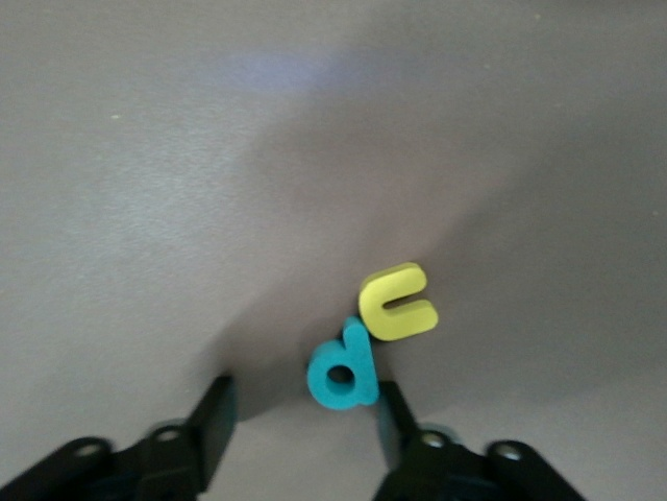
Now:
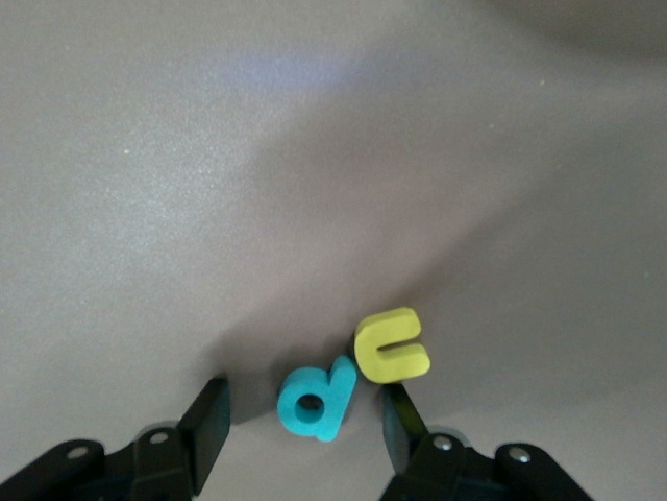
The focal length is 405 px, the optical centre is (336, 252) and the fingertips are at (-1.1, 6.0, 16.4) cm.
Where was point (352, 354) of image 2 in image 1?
[358, 313]
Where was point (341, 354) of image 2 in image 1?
[346, 315]
